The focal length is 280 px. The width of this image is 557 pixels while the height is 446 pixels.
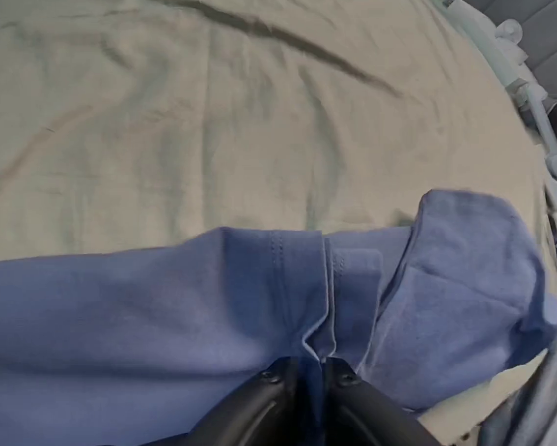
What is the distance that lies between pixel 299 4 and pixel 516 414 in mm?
582

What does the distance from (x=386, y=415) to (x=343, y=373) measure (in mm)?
25

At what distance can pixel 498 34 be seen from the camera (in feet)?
1.50

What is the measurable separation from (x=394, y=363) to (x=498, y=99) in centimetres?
59.0

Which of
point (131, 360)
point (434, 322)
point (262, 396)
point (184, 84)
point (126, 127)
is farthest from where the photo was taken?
point (184, 84)

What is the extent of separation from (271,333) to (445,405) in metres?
0.16

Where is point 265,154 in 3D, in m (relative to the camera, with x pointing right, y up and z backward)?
(-0.009, 0.043, -0.174)

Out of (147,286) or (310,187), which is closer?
(147,286)

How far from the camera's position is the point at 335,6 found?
298 millimetres

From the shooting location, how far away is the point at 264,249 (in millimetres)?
108

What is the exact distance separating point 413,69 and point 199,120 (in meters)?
0.29

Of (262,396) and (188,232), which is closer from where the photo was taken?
(262,396)

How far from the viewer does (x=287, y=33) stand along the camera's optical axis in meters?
0.22

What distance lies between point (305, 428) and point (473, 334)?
0.11 m

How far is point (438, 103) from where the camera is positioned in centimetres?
29.0

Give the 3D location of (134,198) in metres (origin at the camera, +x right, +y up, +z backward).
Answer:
(-0.077, 0.014, -0.138)

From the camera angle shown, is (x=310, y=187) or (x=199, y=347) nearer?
(x=199, y=347)

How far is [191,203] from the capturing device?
14.8cm

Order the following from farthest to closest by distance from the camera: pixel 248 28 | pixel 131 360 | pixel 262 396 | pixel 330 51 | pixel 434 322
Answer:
pixel 330 51 > pixel 248 28 > pixel 434 322 > pixel 131 360 > pixel 262 396

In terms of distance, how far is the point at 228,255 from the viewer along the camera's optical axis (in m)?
0.11

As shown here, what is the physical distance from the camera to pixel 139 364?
3.94 inches

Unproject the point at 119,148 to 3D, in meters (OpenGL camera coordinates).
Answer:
(-0.094, 0.044, -0.144)

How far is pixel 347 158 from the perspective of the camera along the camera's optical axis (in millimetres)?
197
